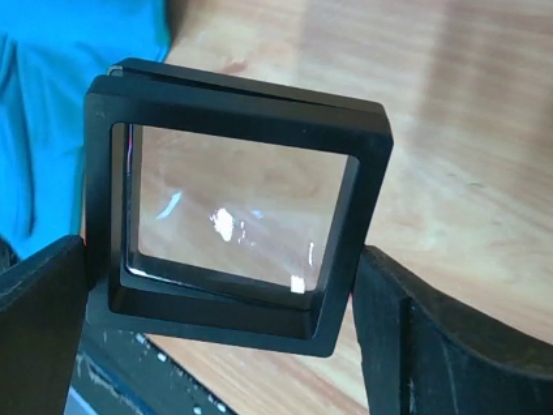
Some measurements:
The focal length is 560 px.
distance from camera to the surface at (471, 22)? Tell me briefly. Around 7.5 inches.
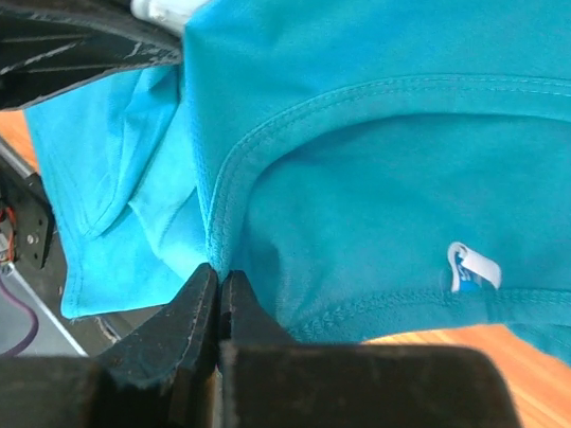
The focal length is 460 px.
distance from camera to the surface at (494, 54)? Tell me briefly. Around 6.4 inches.
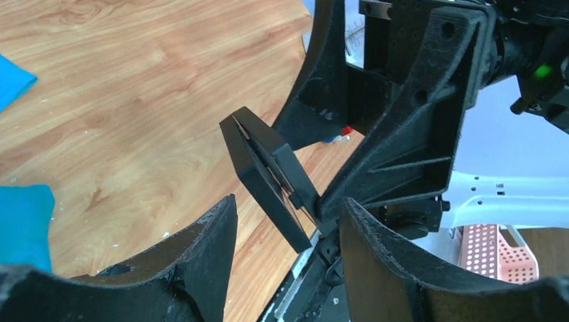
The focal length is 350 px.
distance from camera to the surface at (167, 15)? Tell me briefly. Around 16.6 inches.
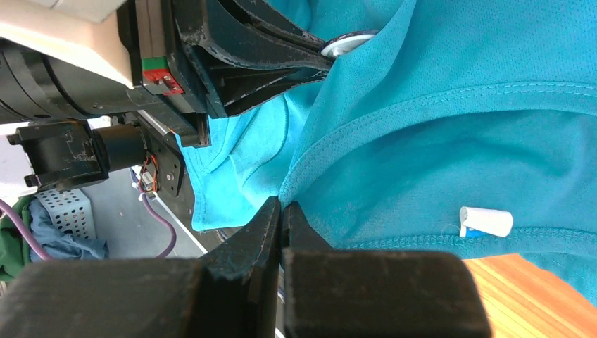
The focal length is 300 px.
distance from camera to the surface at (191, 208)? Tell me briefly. Around 16.5 inches.
